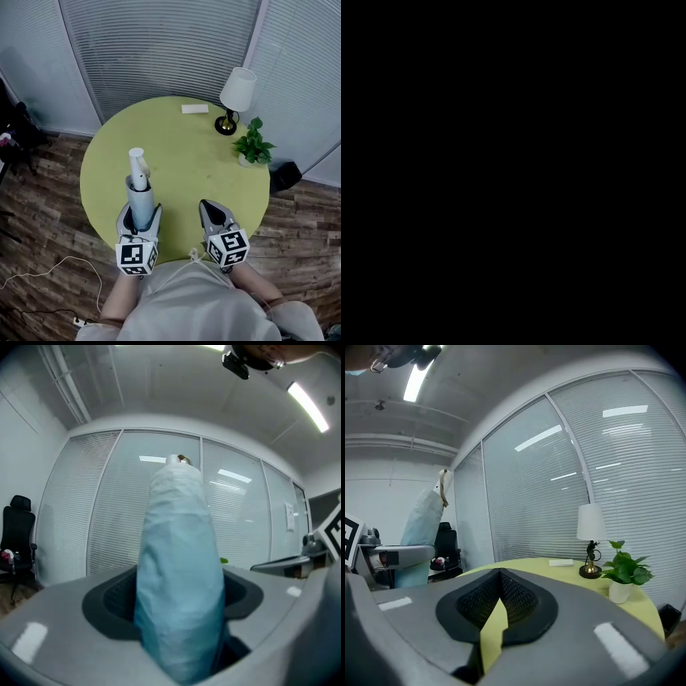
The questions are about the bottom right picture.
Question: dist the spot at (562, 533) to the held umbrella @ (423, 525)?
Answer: 33.7 in

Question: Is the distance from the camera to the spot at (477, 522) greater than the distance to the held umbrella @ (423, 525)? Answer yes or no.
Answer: yes

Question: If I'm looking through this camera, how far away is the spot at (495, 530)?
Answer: 47.8 in

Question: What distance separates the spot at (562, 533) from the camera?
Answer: 30.8 in

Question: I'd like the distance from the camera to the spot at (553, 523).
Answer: 32.5 in

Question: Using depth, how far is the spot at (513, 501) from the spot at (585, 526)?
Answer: 28.3 in

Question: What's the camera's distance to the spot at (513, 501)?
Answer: 41.3 in

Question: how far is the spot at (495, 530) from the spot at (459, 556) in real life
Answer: 41.9 in

